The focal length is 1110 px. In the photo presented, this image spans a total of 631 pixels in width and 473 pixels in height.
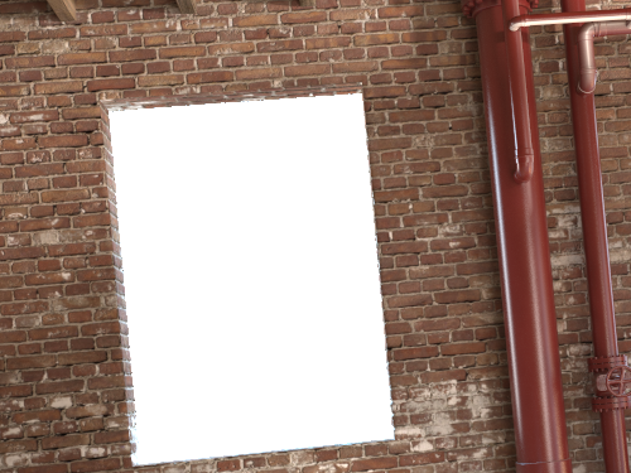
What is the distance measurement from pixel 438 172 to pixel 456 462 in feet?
4.82

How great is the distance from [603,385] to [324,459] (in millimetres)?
1422

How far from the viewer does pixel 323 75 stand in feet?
18.9

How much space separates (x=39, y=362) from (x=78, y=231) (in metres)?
0.67

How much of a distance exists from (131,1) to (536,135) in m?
2.11

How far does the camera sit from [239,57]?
5770mm

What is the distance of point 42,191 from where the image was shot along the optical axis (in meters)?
5.70

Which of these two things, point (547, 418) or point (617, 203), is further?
point (617, 203)

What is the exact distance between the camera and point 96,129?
574cm

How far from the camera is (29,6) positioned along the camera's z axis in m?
5.82

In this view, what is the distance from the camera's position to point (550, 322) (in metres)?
5.27

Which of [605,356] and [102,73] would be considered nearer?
[605,356]

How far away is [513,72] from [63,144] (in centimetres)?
222

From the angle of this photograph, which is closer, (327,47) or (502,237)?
(502,237)

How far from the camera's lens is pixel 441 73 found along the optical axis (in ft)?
18.8

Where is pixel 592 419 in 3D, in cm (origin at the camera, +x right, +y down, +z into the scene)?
(140, 92, 548)

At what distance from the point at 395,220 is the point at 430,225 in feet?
0.59

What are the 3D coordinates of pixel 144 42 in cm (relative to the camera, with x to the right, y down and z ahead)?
(-83, -94, 579)

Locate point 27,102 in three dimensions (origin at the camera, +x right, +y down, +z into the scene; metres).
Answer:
(-1.39, -0.64, 5.76)

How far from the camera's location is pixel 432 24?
5770 millimetres

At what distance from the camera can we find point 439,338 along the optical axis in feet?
18.2
